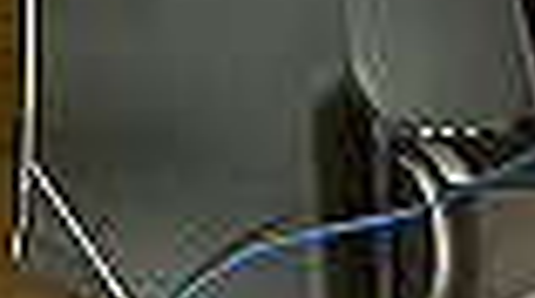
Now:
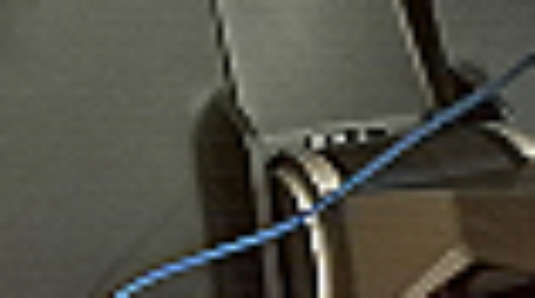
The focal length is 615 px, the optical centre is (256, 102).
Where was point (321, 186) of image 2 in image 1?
[450, 177]
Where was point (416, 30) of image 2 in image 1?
[533, 32]
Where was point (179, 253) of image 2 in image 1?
[293, 225]
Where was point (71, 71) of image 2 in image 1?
[207, 38]
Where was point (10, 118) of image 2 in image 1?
[149, 77]
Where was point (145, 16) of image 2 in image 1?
out of view
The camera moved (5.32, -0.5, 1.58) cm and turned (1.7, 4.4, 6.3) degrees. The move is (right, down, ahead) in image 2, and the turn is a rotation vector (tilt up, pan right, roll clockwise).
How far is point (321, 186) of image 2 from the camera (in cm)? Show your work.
Match in image 1: (450, 177)
Lens distortion: small
Corrected for the turn = (450, 177) rotated by (-1.7, -4.4, -6.3) degrees = (408, 175)
Parallax in x = 408 − 321 = 87 px
Pixels from centre = 408 − 256 = 152 px
Depth = (focal length × move right − pixels from centre × move ahead) ÷ parallax = (615 × 5.32 − 152 × 1.58) ÷ 87 = (3271.8 − 240.16) ÷ 87 = 3031.64 ÷ 87 = 34.8 cm
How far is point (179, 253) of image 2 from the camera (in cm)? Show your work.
Match in image 1: (293, 225)
Lens distortion: small
Corrected for the turn = (293, 225) rotated by (-1.7, -4.4, -6.3) degrees = (260, 241)
Parallax in x = 260 − 179 = 81 px
Pixels from centre = 260 − 256 = 4 px
Depth = (focal length × move right − pixels from centre × move ahead) ÷ parallax = (615 × 5.32 − 4 × 1.58) ÷ 81 = (3271.8 − 6.32) ÷ 81 = 3265.48 ÷ 81 = 40.3 cm
